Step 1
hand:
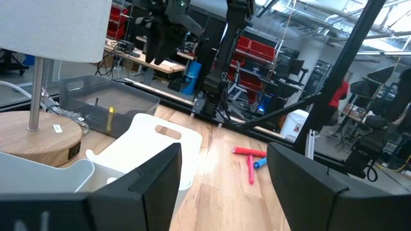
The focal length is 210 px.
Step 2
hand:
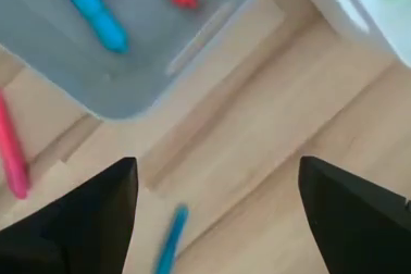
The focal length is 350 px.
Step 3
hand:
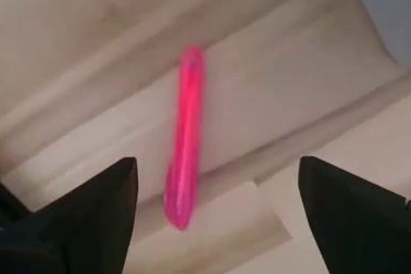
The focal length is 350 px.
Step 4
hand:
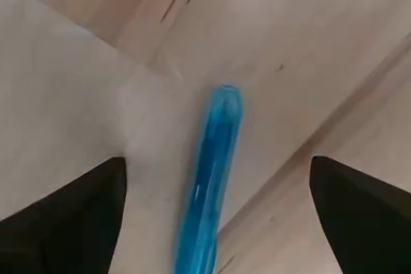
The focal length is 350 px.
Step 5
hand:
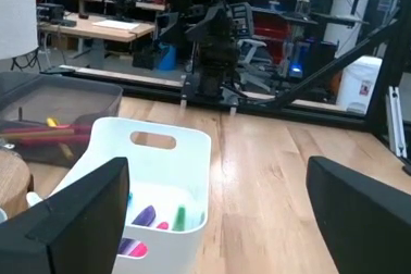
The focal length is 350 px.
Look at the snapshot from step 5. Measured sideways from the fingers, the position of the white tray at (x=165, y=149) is 4.2 cm left.
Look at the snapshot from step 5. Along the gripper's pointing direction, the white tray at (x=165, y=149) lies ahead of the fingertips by 31.1 cm.
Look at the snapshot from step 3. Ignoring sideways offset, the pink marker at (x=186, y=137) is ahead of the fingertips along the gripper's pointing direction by 4.8 cm.
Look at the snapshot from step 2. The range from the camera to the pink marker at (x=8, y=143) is 26.8 cm.
